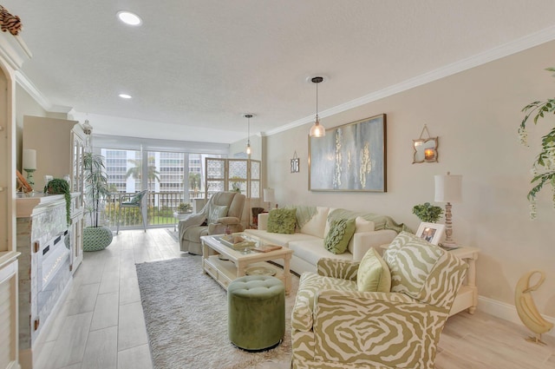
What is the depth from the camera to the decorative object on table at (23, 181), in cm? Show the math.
Edges: (16, 170), (32, 191)
Real span across the line of sight ~ 22.6 cm
Span in pixels = sqrt((32 - 16)**2 + (191 - 170)**2) = 26 px
Focal length ~ 260 px
Depth = focal length * real span / span in pixels = 260 * 22.6 / 26 = 226.0 cm
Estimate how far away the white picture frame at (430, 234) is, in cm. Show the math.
Edges: (419, 225), (443, 235)
Real span across the line of sight ~ 25.7 cm
Span in pixels = sqrt((443 - 419)**2 + (235 - 225)**2) = 26 px
Depth = focal length * real span / span in pixels = 260 * 25.7 / 26 = 257.0 cm
